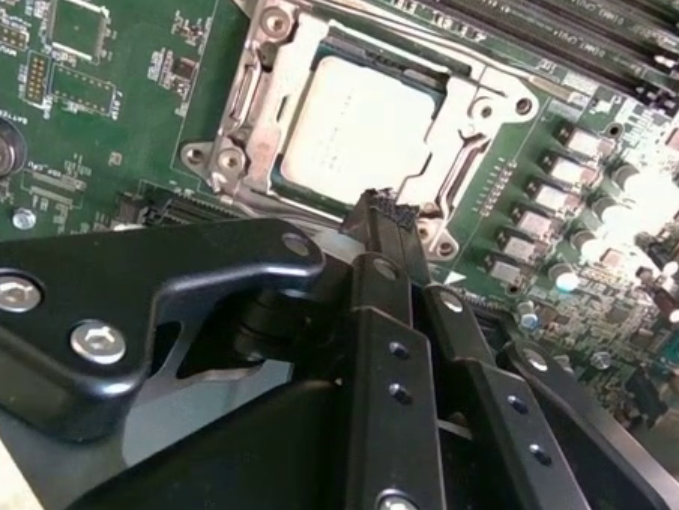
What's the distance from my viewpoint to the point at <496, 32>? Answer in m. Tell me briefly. Maybe 0.180 m.
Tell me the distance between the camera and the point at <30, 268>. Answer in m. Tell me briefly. It's roughly 0.077 m from the lens.
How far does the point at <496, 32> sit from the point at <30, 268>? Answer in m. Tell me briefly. Roughly 0.152 m in a straight line.
